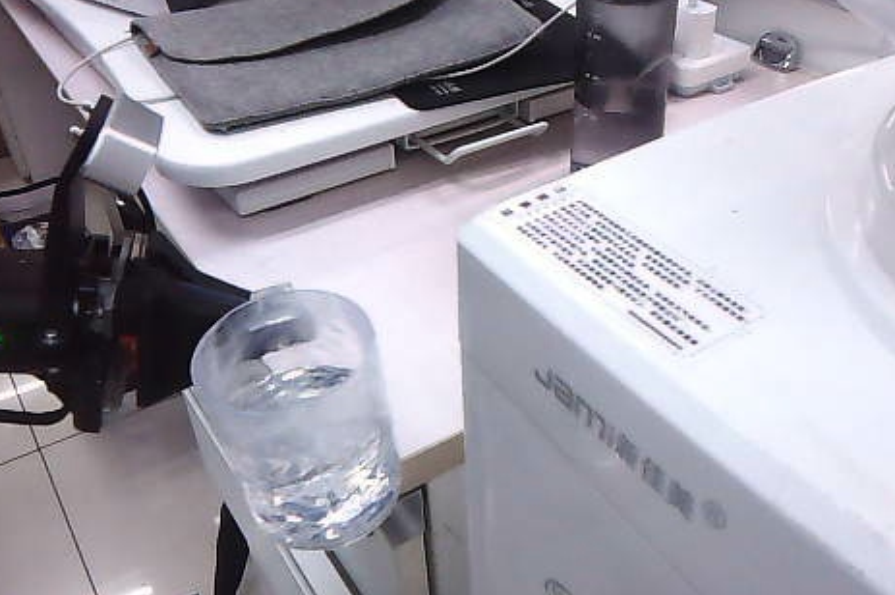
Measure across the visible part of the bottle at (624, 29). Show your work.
Actual size: about 6.3 cm
Endpoints: (581, 29), (674, 31)
Apparent size = sqrt((674 - 581)^2 + (31 - 29)^2) = 93 px
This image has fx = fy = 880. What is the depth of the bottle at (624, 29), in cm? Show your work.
Depth = focal length * actual size / apparent size = 880 * 6.3 / 93 = 59.6 cm
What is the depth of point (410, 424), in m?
0.473
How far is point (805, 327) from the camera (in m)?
0.208
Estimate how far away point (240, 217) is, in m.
0.643
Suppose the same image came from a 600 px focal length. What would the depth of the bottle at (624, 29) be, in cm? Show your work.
Depth = focal length * actual size / apparent size = 600 * 6.3 / 93 = 40.6 cm
